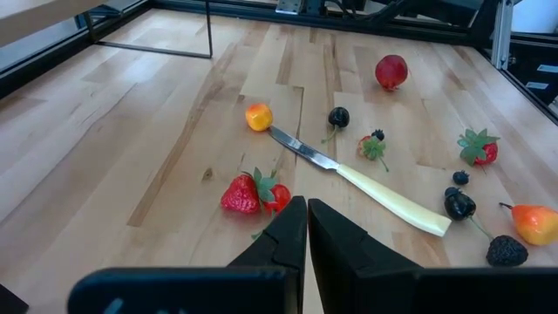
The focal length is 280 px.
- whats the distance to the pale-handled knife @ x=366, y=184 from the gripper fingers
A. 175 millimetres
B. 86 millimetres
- A
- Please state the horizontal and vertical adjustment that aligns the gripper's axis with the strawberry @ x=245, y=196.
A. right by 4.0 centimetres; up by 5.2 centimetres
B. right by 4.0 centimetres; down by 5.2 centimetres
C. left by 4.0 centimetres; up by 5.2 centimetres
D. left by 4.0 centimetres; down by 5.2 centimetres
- D
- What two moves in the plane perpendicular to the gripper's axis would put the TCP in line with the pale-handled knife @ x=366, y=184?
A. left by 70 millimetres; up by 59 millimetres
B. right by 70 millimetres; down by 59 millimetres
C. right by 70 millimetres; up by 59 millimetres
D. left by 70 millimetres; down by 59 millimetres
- B
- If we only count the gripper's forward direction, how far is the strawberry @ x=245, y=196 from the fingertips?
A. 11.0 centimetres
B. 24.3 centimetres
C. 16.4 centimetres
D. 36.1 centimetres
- A
